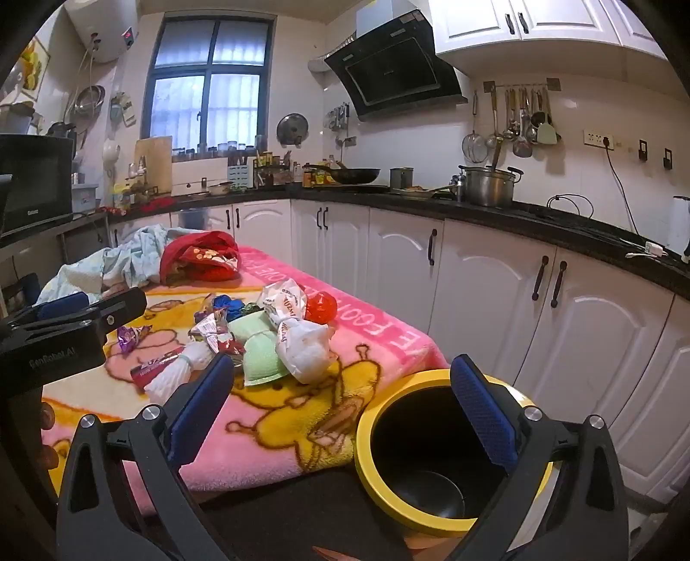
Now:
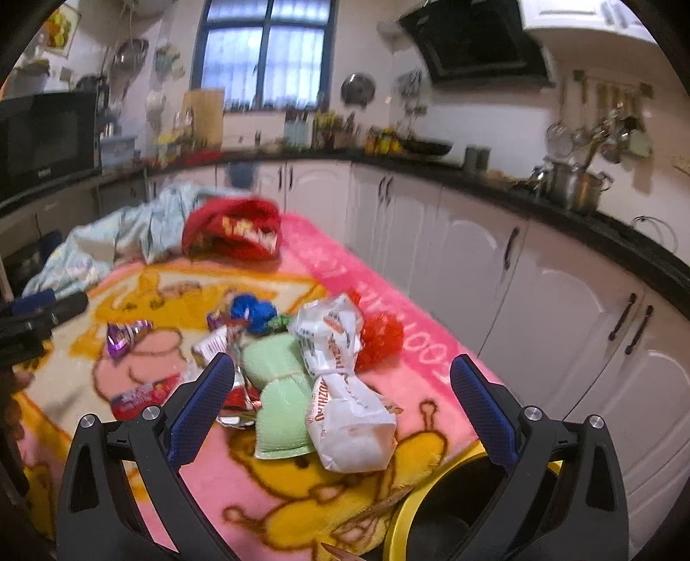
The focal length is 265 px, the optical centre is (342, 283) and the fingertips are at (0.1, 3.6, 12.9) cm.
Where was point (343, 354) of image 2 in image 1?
[294, 308]
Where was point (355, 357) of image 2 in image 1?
[302, 310]
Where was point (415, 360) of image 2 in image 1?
[350, 324]
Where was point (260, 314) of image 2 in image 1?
[234, 308]
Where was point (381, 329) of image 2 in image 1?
[319, 301]
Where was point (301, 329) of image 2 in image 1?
[265, 300]
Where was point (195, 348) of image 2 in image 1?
[192, 330]
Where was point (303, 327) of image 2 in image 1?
[267, 299]
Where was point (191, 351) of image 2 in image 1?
[188, 334]
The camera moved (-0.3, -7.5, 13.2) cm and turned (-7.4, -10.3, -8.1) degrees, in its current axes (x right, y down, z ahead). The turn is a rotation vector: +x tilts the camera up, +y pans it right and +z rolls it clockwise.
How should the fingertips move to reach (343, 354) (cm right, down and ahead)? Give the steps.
In image 1: (294, 308)
Lens distortion: small
Corrected for the turn = (294, 308) rotated by (7.4, 10.3, 8.1) degrees = (342, 270)
Shift in y = 270 - 354 = -84 px
Pixels from centre = 270 - 283 = -13 px
Depth = (focal length * move down - pixels from centre * move ahead) / shift = (265 * (-7.5) - (-13) * 13.2) / (-84) = (-1987.5 - (-171.6)) / (-84) = -1815.9 / (-84) = 21.6 cm
Right of the camera = (x - centre x) * depth / focal length = (343 - 342) * 21.6 / 265 = 0.1 cm
Down from the camera = (y - centre y) * depth / focal length = (354 - 283) * 21.6 / 265 = 5.8 cm
Offset = (right, down, depth) - fingertips = (0.1, 5.8, 21.6) - (0.1, 3.6, 12.9) = (0.0, 2.2, 8.7) cm
Would closing now pinch that exact spot? no
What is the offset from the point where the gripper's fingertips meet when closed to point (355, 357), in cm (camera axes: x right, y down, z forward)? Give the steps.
In image 1: (302, 310)
Lens distortion: small
Corrected for the turn = (302, 310) rotated by (7.4, 10.3, 8.1) degrees = (349, 273)
Shift in y = 273 - 357 = -84 px
Pixels from centre = 273 - 283 = -10 px
Depth = (focal length * move down - pixels from centre * move ahead) / shift = (265 * (-7.5) - (-10) * 13.2) / (-84) = (-1987.5 - (-132)) / (-84) = -1855.5 / (-84) = 22.1 cm
Right of the camera = (x - centre x) * depth / focal length = (355 - 342) * 22.1 / 265 = 1.1 cm
Down from the camera = (y - centre y) * depth / focal length = (357 - 283) * 22.1 / 265 = 6.2 cm
Offset = (right, down, depth) - fingertips = (1.1, 6.2, 22.1) - (0.1, 3.6, 12.9) = (1.0, 2.6, 9.2) cm
Would closing now pinch that exact spot? no
